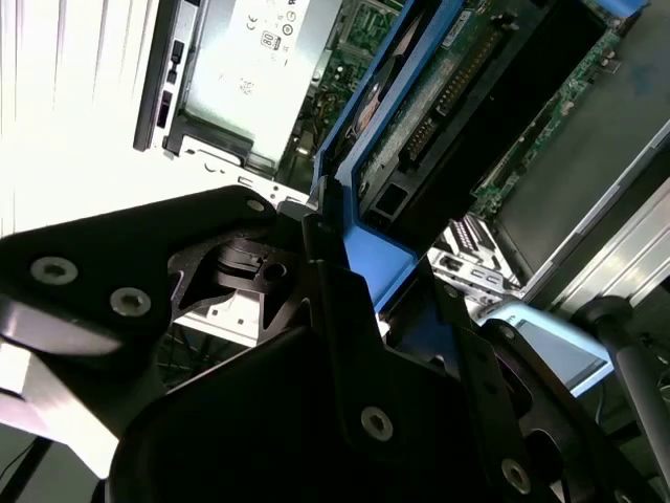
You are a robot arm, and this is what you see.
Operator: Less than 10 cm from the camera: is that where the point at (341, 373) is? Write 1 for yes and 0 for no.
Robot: 1
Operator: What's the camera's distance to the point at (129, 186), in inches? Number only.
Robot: 19.8
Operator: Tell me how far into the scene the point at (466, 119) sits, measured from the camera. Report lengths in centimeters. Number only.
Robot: 11.6
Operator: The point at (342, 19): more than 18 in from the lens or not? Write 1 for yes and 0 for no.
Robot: 0
